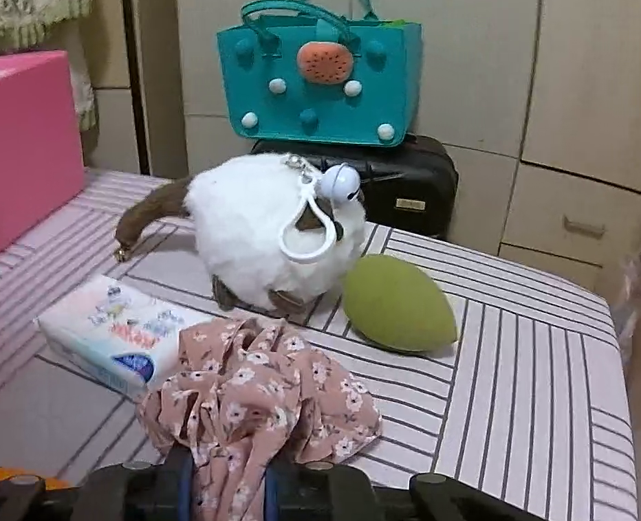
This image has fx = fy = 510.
Of the pink floral cloth @ (261, 396) and the teal handbag @ (318, 81), the more remote from the camera is the teal handbag.
The green egg-shaped sponge @ (398, 304) and the black case @ (406, 183) differ in depth, and the closer of them is the green egg-shaped sponge.
Out of the tissue pack @ (115, 335) and the surface at (640, 242), closest to the camera is the tissue pack @ (115, 335).
The white plush toy @ (268, 238) appears at a camera distance of 22.4 cm.
The surface at (393, 343) sits 23.1 cm from the camera.
Along the camera's viewing axis, the surface at (439, 89) is 92.9 cm out.
